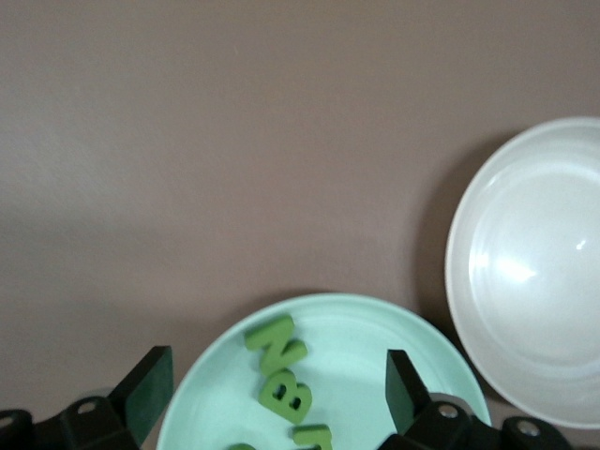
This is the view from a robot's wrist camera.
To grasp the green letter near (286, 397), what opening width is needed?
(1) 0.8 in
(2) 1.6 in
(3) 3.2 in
1
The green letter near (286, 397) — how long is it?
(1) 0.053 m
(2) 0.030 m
2
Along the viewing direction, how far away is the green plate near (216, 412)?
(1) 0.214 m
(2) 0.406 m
1
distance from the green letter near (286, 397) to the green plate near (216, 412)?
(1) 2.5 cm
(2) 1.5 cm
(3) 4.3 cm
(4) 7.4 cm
3
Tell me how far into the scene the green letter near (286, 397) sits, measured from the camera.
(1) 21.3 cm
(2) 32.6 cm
1
